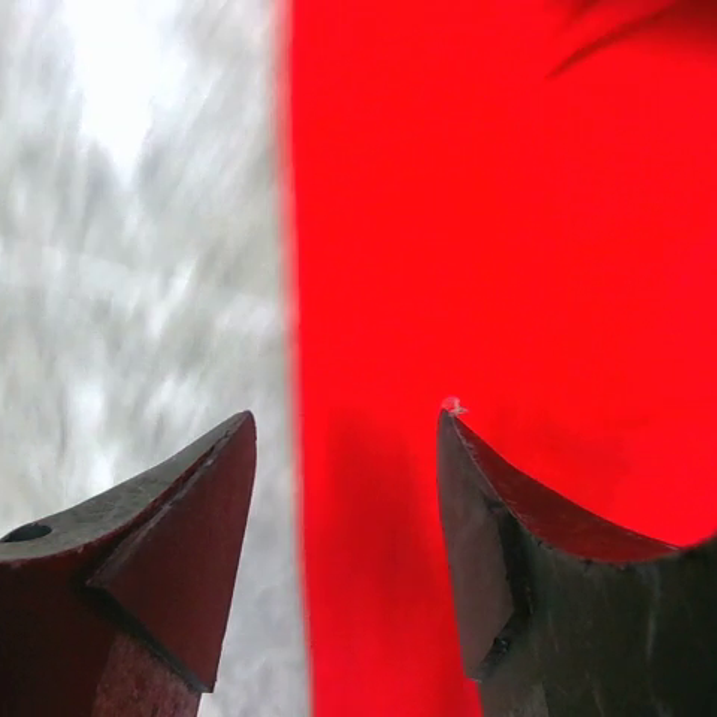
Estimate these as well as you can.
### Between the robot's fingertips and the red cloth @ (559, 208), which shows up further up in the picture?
The red cloth @ (559, 208)

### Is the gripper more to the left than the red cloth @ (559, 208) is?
Yes

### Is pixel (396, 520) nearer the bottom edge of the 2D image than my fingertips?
Yes

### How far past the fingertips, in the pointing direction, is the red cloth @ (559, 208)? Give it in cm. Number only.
8.9

